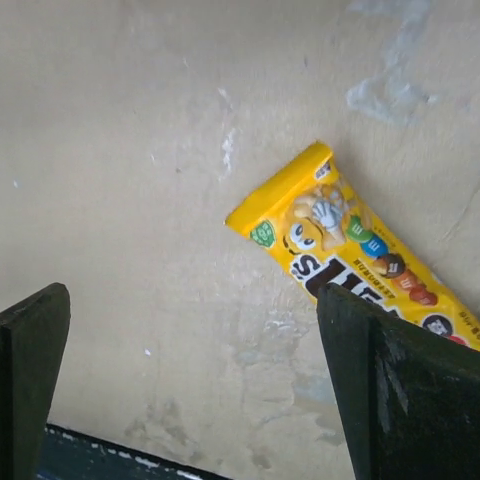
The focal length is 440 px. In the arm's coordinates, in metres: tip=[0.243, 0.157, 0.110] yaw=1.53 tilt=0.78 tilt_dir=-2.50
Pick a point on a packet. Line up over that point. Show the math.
Packet: pixel (306, 217)
Going straight down, the gripper lands at: (280, 234)
Offset right in the image ≈ 0.013 m
Offset up in the image ≈ 0.011 m
Image right, in the arm's axes = (cos(yaw), sin(yaw)) = (cos(1.53), sin(1.53)) = (0.041, 0.999)
Image up, in the arm's axes = (-sin(yaw), cos(yaw)) = (-0.999, 0.041)
Move = offset right · image right + offset up · image up = 0.013 · (0.041, 0.999) + 0.011 · (-0.999, 0.041) = (-0.010, 0.013) m
Target = tip + move = (0.243, 0.157) + (-0.010, 0.013) = (0.233, 0.170) m
Distance to move = √((-0.010)² + 0.013²) = 0.016 m
Already lined up (within 0.02 m)? 0.016 < 0.02, so yes
